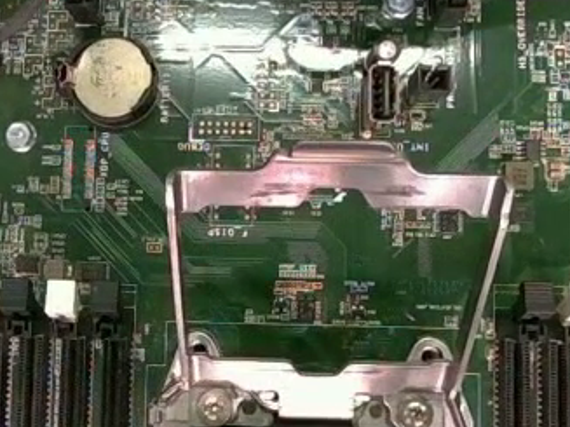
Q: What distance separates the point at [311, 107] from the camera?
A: Around 174 mm.
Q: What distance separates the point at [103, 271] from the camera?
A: Around 167 mm.
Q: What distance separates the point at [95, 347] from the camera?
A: Around 163 mm.
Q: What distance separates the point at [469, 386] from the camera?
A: Around 167 mm.
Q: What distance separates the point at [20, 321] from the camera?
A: Around 153 mm.
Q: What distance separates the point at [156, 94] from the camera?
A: Around 172 mm.
